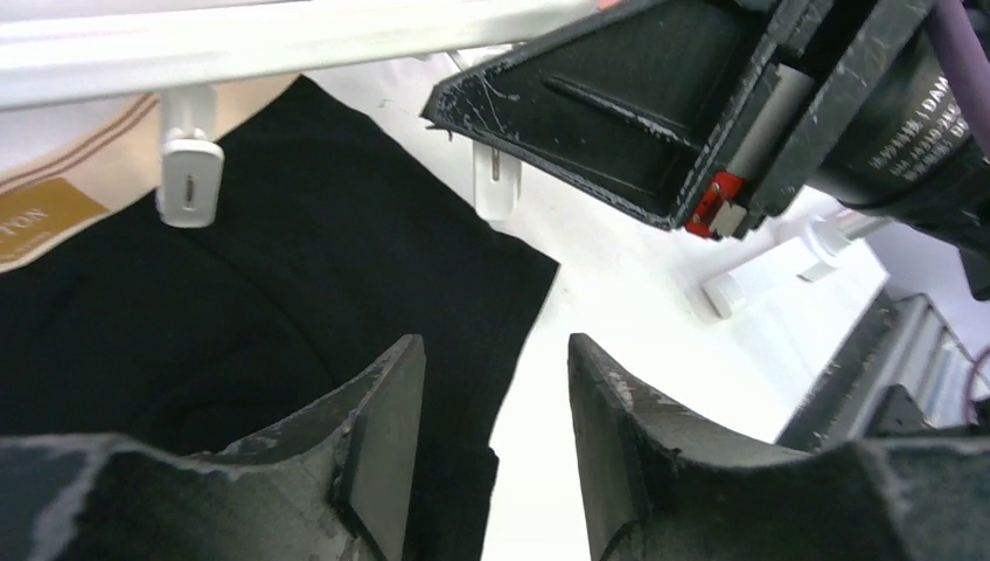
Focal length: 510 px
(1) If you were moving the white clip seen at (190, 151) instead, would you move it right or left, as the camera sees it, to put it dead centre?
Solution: right
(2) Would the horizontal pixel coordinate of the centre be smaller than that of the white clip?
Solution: no
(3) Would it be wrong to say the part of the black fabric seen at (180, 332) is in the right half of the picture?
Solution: yes
